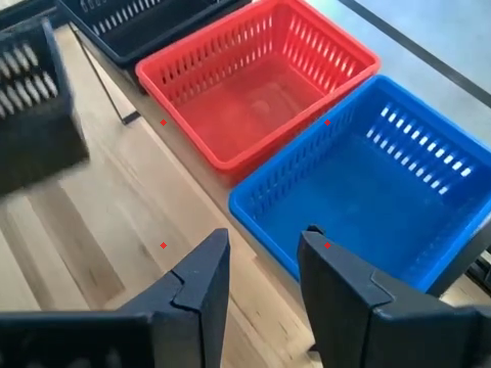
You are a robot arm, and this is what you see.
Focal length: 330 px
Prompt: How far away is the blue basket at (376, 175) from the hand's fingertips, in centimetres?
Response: About 20.1 centimetres.

